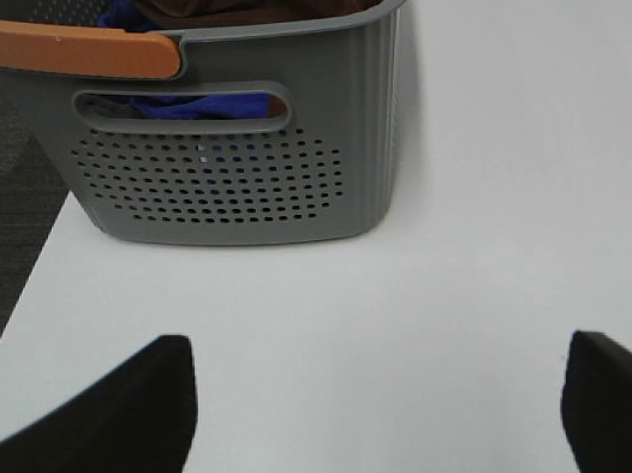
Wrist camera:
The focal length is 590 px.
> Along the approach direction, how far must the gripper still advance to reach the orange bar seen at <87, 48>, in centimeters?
21 cm
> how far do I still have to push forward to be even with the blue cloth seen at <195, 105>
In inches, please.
13 in
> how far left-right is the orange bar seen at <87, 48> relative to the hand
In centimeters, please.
left: 14 cm
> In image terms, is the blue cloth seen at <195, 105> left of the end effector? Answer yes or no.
yes
